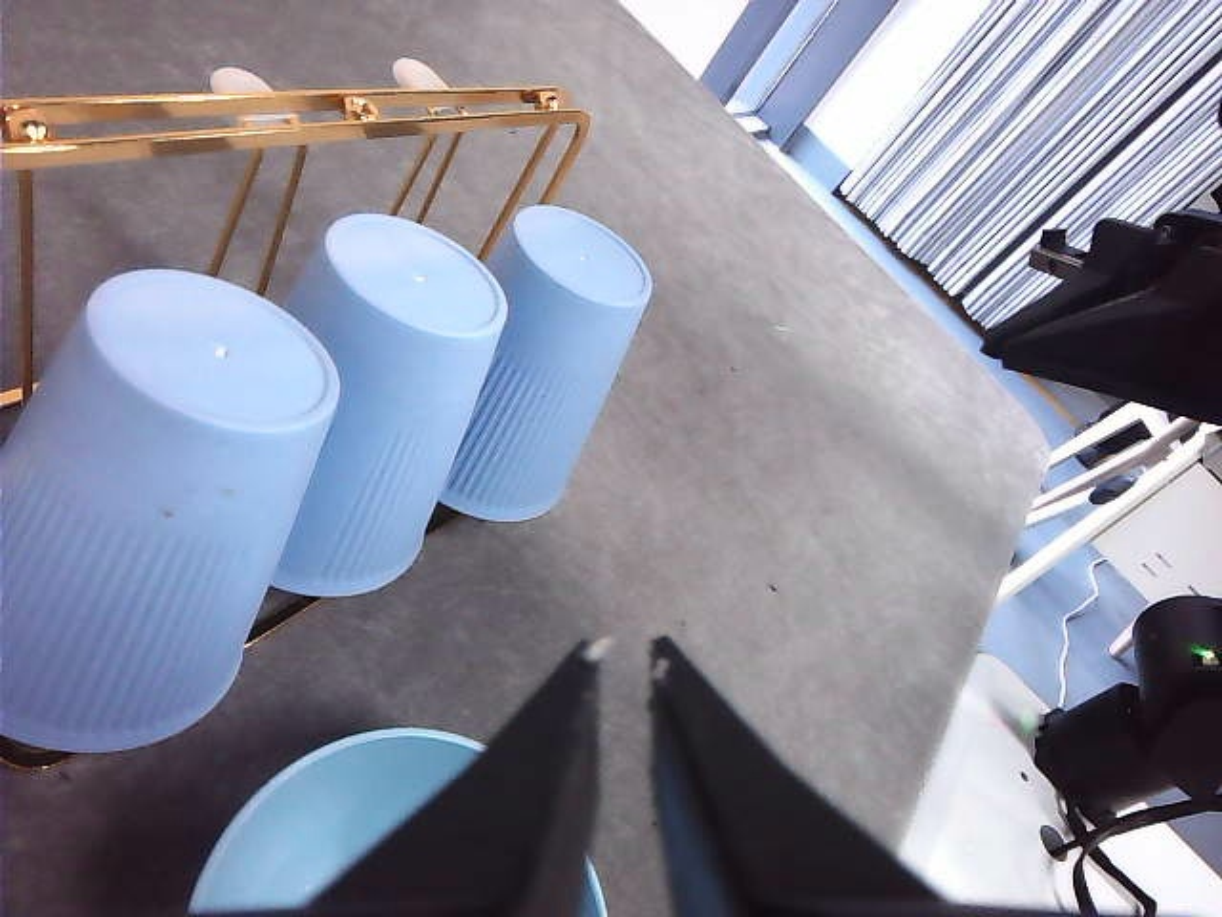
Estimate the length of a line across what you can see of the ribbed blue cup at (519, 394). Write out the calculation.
Physical span ~ 12.5 cm
Opposite edges: (468, 515), (593, 221)
Span in the image = sqrt((593 - 468)**2 + (515 - 221)**2) = 319 px
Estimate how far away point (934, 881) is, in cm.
42.7
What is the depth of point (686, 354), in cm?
60.5
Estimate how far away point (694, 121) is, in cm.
87.9
